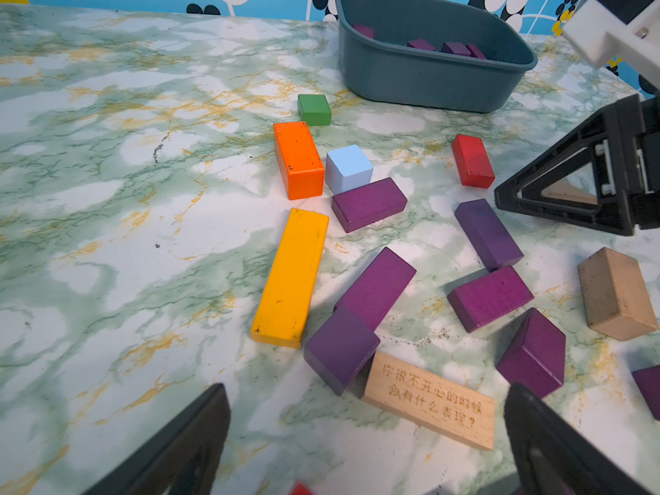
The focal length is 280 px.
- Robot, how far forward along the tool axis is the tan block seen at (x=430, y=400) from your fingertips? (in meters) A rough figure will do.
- About 0.04 m along the axis.
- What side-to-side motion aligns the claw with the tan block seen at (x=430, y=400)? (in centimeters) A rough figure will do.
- Maybe 4 cm right.
